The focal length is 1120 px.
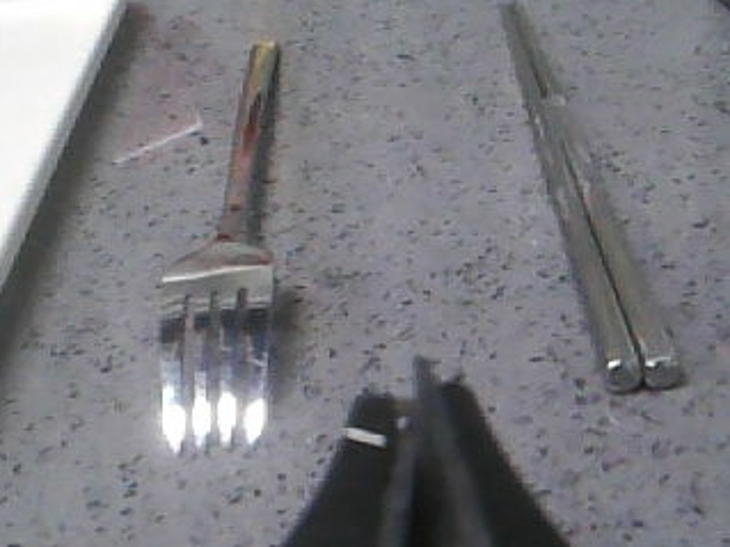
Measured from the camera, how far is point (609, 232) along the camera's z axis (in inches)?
10.09

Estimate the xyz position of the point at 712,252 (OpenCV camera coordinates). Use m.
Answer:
(0.077, -0.005, 0.247)

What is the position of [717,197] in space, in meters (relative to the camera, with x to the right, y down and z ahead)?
(0.083, -0.018, 0.264)

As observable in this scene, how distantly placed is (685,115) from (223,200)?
0.408 feet

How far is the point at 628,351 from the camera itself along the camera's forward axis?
223 mm

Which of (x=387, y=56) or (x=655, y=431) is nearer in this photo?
(x=655, y=431)

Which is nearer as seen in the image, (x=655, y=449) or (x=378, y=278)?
(x=655, y=449)

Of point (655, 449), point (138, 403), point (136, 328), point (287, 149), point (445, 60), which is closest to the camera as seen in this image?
point (655, 449)

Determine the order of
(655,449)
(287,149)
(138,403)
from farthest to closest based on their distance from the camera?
1. (287,149)
2. (138,403)
3. (655,449)

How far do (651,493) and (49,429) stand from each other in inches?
4.54

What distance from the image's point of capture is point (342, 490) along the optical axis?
9.3cm

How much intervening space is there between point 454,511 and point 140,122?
262mm

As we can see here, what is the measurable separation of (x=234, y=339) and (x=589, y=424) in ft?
0.255

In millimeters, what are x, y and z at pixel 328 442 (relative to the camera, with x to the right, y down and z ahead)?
(-7, 31, 215)

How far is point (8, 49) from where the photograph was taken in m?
0.385

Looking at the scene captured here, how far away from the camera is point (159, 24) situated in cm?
39.3

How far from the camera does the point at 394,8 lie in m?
0.382

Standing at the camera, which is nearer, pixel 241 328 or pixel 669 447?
pixel 669 447

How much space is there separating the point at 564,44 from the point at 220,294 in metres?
0.149

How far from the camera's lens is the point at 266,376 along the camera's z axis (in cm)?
23.2

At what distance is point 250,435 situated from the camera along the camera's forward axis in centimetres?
21.9

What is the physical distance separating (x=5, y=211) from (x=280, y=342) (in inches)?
3.86

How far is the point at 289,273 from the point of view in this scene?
261 mm
